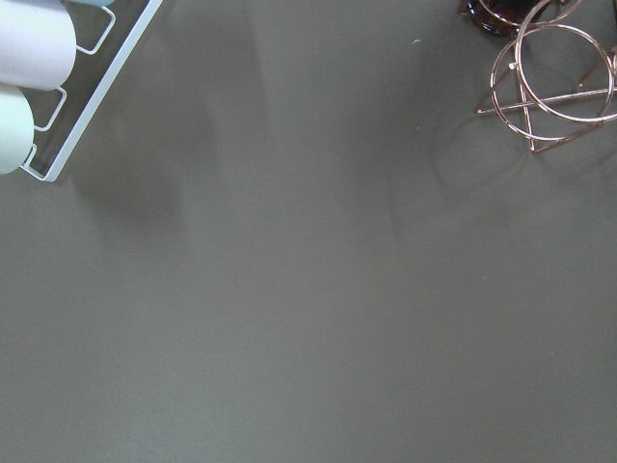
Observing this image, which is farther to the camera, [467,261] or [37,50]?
[467,261]

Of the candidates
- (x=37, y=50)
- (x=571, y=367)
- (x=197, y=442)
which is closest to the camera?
(x=37, y=50)

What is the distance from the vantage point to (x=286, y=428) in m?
0.41

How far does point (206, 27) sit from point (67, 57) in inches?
5.25

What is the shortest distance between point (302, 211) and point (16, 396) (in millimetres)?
333

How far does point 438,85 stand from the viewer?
399 mm

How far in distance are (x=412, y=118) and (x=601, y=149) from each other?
0.537 feet

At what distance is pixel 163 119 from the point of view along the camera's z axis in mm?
422

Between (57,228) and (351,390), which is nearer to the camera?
(351,390)

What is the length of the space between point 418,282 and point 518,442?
6.48 inches

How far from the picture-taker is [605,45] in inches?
15.17

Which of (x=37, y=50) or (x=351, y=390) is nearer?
(x=37, y=50)

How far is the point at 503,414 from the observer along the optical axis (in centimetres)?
39.4

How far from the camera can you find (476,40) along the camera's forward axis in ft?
1.30

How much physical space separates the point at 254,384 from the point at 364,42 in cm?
32.7

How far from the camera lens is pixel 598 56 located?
1.267ft

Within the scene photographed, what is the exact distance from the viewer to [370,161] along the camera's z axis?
1.326 feet

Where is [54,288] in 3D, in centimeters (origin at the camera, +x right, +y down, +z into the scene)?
(-24.6, 5.3, 43.2)

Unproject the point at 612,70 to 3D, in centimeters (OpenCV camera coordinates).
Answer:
(23.4, -12.6, 34.3)

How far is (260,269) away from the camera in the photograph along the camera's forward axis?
0.41 m

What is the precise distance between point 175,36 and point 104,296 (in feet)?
0.84

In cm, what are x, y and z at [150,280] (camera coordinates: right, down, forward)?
(-14.9, 4.4, 42.3)

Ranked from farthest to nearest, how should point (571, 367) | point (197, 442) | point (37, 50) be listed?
point (197, 442)
point (571, 367)
point (37, 50)
